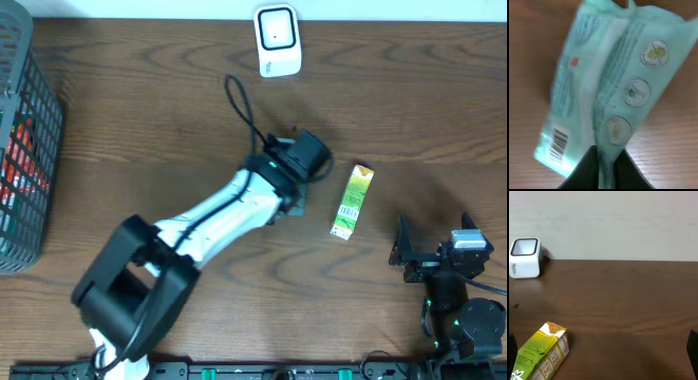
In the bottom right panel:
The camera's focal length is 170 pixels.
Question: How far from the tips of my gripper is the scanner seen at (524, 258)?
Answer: Something like 17.3in.

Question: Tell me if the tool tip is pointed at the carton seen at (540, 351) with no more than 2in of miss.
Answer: no

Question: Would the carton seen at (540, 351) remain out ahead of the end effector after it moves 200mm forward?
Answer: no

